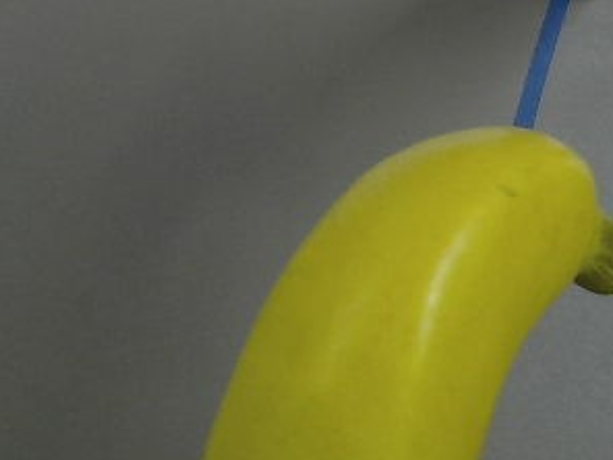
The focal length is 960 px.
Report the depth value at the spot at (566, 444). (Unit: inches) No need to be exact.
About 17 inches.

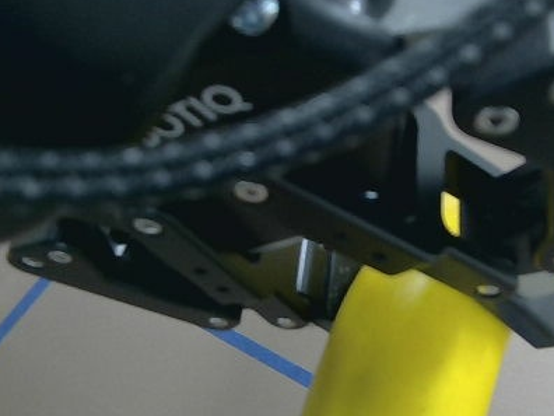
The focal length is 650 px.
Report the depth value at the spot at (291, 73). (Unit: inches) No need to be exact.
About 3 inches.

